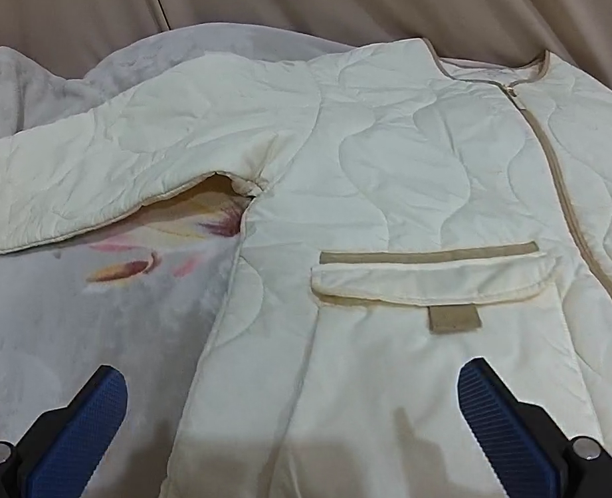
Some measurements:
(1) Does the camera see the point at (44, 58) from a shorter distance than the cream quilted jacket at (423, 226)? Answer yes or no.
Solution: No.
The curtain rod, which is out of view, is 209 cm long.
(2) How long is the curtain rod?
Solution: 209 cm
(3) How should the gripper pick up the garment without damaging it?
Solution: Pinch a fold of the fabric gently and lift slowly, keeping clear of the zipper.
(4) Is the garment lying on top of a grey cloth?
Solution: Yes, it is.
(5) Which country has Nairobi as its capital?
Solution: Nairobi is the capital of Kenya.
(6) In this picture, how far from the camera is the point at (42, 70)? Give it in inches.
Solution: 19.6 in.
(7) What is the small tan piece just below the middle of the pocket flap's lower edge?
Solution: A fabric tab
